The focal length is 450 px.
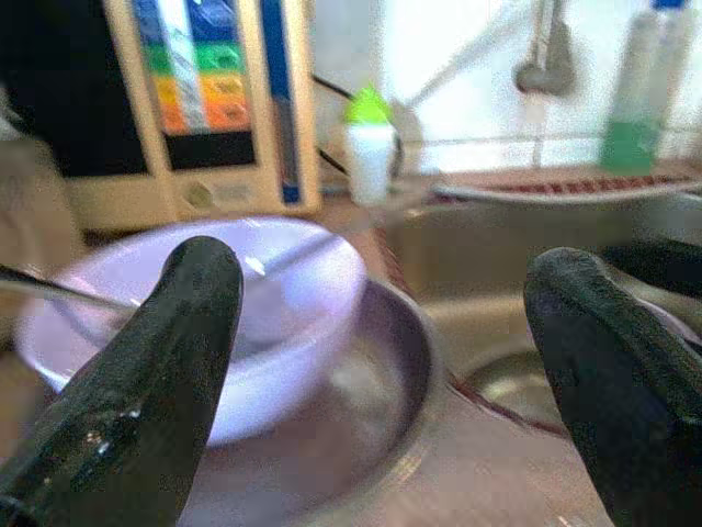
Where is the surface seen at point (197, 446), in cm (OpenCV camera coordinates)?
(-2.7, 3.2, 7.6)

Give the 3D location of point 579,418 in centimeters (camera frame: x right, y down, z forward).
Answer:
(4.1, 2.8, 7.9)

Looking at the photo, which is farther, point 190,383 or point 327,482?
point 327,482

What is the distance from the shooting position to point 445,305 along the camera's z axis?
495 millimetres

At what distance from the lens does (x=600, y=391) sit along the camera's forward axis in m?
0.07

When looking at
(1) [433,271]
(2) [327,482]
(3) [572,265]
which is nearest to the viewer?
(3) [572,265]

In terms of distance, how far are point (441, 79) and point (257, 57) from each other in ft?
0.84

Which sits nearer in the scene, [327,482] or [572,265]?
[572,265]

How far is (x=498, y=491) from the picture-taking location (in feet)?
0.59

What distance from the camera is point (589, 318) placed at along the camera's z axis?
7.7cm

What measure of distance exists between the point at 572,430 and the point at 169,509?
7.2 cm

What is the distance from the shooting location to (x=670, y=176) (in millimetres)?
527

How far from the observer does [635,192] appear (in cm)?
48.9

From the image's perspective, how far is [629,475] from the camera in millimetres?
67

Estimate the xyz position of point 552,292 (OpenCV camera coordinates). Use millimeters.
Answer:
(41, 6, 90)

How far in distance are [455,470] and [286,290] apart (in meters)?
0.13

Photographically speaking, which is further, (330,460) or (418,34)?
(418,34)

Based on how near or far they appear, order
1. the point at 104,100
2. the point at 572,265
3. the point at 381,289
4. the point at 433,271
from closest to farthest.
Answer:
the point at 572,265 < the point at 381,289 < the point at 104,100 < the point at 433,271

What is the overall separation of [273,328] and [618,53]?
539mm

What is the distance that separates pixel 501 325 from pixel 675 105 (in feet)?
1.21

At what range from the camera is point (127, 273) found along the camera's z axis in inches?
9.21

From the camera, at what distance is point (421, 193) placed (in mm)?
483

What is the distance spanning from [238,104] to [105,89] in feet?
0.31
